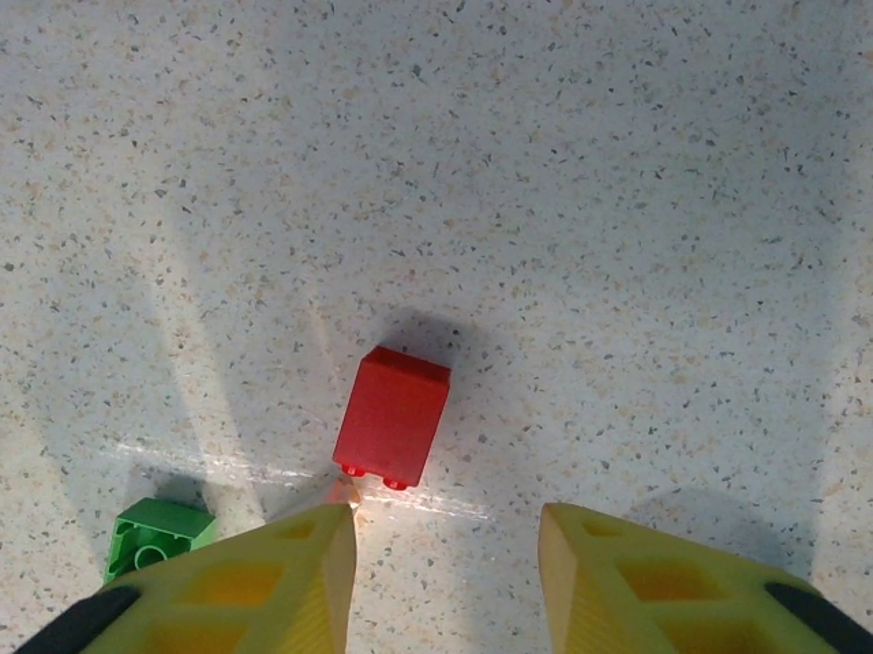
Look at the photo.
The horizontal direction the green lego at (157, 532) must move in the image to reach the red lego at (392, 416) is right.
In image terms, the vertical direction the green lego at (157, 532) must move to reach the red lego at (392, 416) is up.
